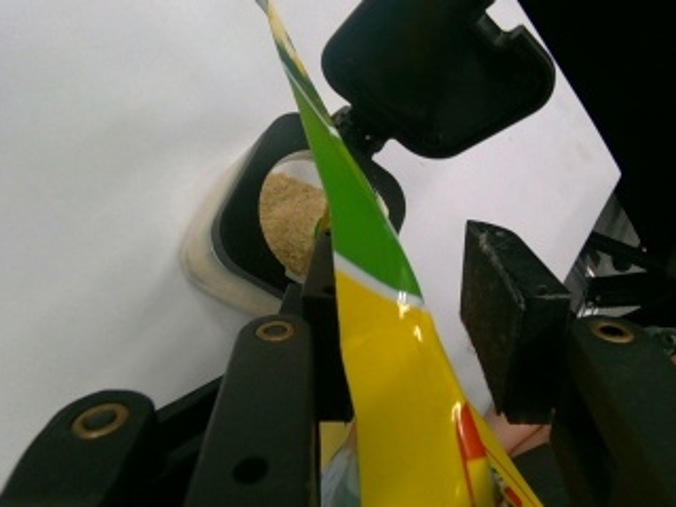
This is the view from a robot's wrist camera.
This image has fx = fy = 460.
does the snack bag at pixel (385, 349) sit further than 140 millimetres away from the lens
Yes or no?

No

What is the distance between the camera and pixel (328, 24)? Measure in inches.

Close to 12.1 inches.

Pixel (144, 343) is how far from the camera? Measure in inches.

9.0 inches or so.

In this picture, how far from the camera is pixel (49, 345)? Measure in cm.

Its depth is about 21.1 centimetres.

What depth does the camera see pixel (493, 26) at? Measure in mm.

It's 151 millimetres away.

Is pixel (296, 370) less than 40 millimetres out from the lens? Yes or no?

No

